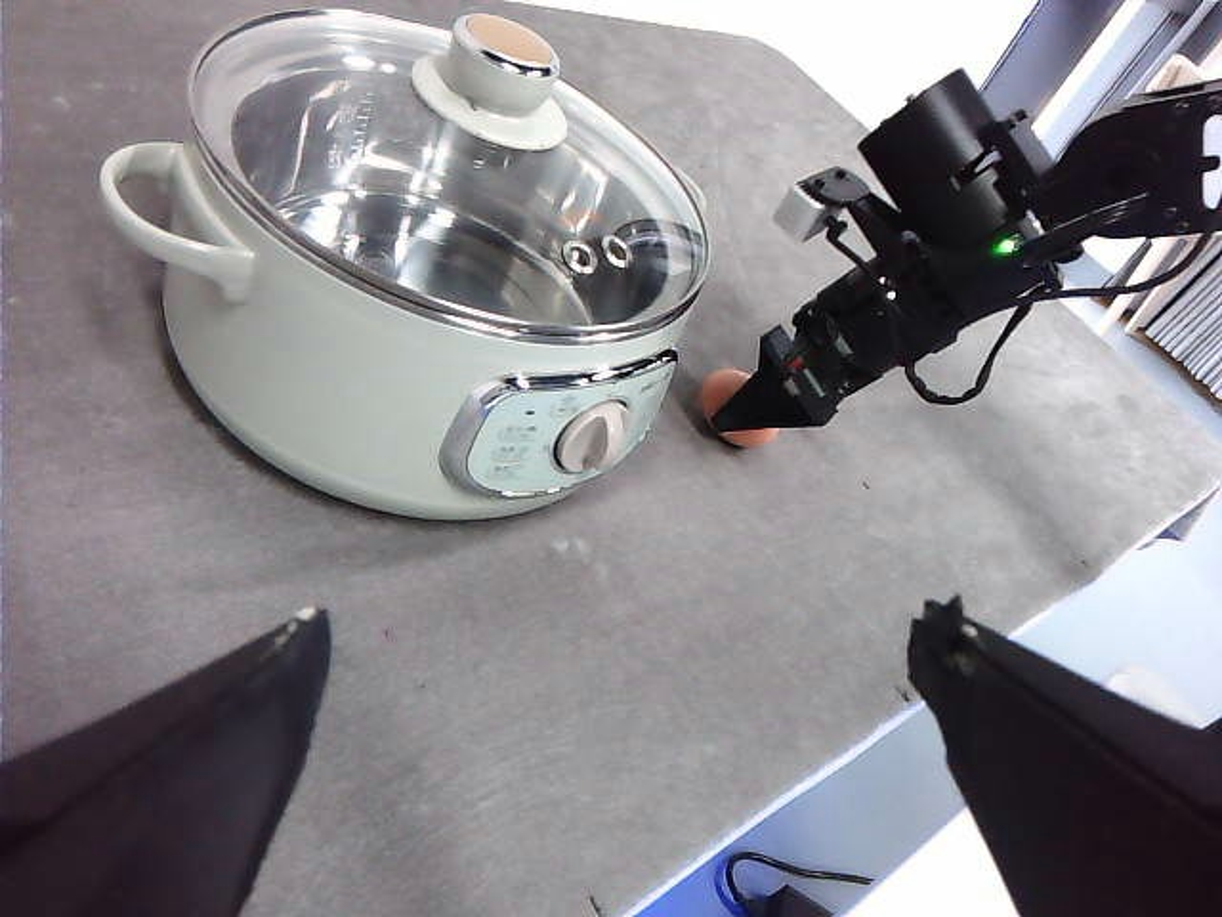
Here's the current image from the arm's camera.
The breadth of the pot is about two hundred forty-four millimetres.
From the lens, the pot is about three hundred forty-five millimetres away.
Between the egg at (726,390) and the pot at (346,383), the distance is two hundred seventy millimetres.
